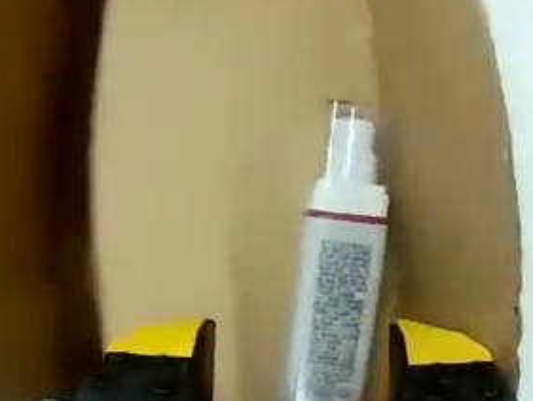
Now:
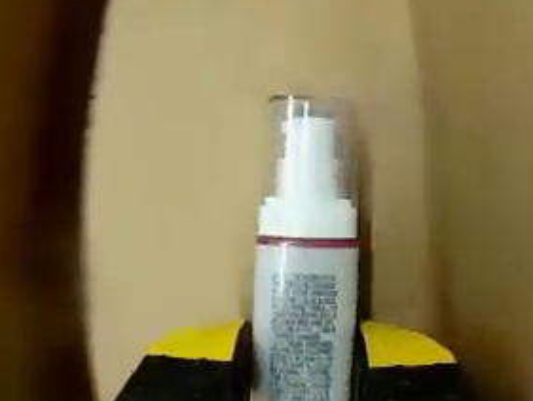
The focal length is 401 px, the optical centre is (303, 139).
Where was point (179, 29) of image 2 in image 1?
[171, 37]
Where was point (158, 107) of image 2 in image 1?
[156, 107]
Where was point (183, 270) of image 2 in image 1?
[186, 249]
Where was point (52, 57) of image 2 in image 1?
[56, 66]
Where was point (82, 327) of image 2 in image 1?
[96, 309]
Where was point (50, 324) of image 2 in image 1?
[66, 309]
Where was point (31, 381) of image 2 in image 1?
[52, 363]
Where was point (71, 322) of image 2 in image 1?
[85, 305]
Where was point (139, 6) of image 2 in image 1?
[133, 17]
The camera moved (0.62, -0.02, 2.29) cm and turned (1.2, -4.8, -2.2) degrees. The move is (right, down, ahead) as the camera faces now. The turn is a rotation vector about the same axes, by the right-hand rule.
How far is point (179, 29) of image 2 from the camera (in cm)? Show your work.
Match in image 1: (171, 37)
Lens distortion: too large to triangulate
Depth ≈ 14.4 cm
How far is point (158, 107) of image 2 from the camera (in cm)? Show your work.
Match in image 1: (156, 107)
Lens distortion: too large to triangulate
Depth ≈ 13.8 cm
